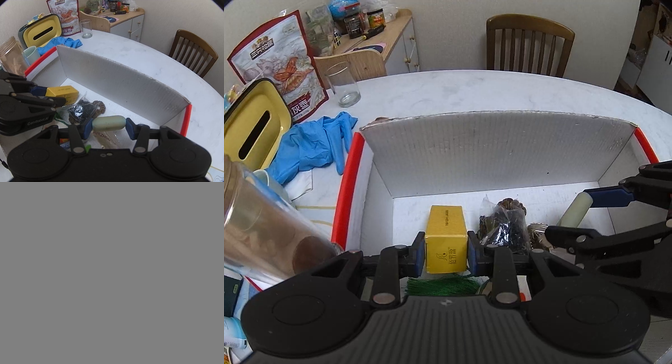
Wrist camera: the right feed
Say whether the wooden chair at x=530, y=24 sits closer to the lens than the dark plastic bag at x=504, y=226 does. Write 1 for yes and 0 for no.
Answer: 0
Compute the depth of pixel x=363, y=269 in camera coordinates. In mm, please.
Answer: 86
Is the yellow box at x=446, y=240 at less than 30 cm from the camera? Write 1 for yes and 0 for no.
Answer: 1
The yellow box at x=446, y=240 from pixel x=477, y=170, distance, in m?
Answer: 0.098
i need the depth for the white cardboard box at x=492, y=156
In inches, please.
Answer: 7.6
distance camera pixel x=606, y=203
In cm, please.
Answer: 14.4
